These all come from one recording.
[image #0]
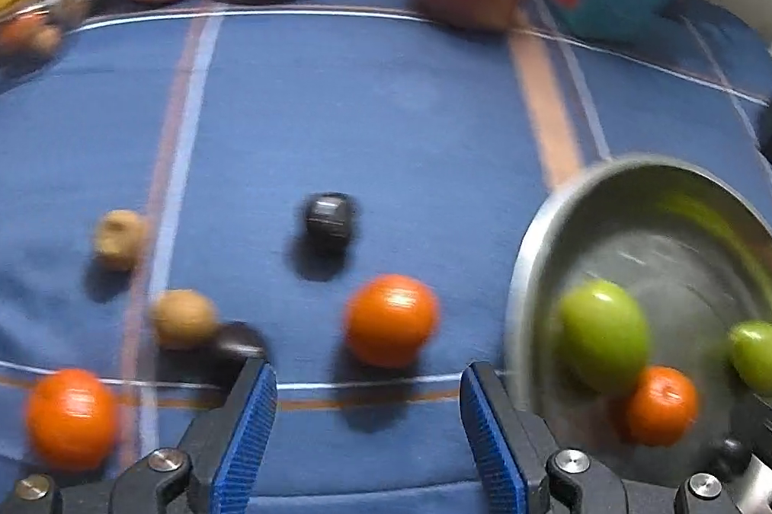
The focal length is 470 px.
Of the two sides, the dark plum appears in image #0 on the left.
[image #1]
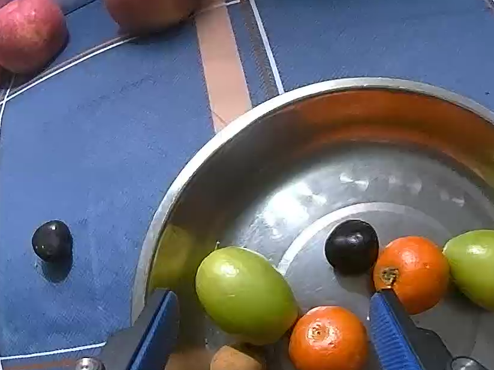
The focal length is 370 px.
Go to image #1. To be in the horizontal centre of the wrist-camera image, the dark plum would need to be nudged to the left.
